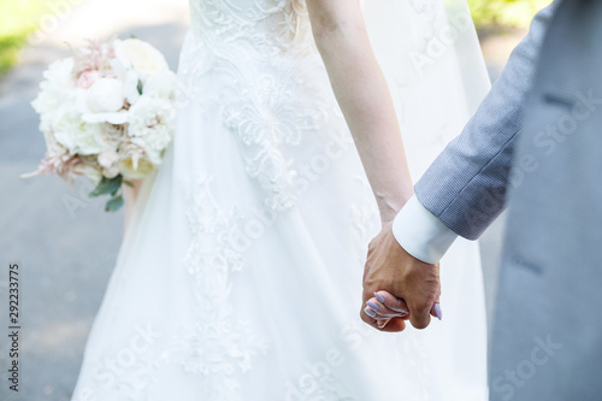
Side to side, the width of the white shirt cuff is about 8 centimeters.
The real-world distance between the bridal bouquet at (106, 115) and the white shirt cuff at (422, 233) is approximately 58 centimeters.
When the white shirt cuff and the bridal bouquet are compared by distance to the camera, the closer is the white shirt cuff.
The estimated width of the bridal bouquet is 26 centimeters.
